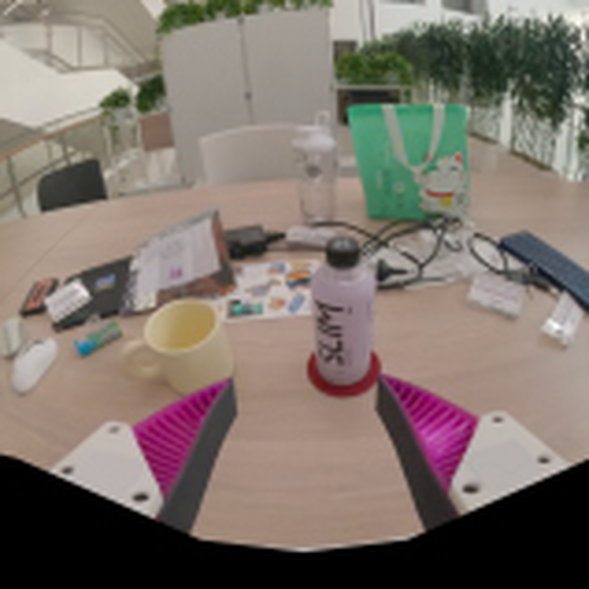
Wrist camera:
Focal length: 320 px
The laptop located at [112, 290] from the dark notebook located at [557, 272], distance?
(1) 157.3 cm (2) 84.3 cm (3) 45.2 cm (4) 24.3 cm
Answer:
(2) 84.3 cm
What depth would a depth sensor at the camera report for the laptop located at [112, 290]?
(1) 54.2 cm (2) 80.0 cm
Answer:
(1) 54.2 cm
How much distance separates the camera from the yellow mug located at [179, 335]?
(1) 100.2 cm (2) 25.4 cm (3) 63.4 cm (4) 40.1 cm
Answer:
(4) 40.1 cm
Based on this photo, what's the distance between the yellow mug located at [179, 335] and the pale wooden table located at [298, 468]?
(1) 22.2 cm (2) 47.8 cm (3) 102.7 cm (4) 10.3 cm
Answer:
(1) 22.2 cm
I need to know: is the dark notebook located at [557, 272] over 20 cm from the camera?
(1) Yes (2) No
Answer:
(1) Yes
